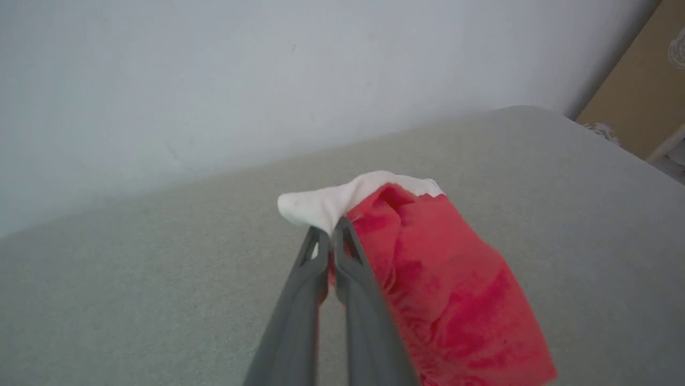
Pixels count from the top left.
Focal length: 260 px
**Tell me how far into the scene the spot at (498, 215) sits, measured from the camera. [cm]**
32.5 cm

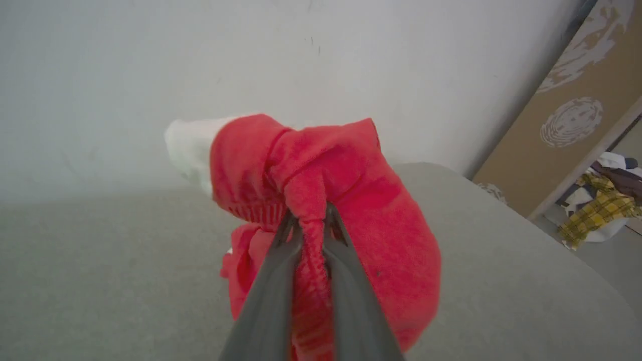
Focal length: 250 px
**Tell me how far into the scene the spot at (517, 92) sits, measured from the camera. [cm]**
88.4 cm

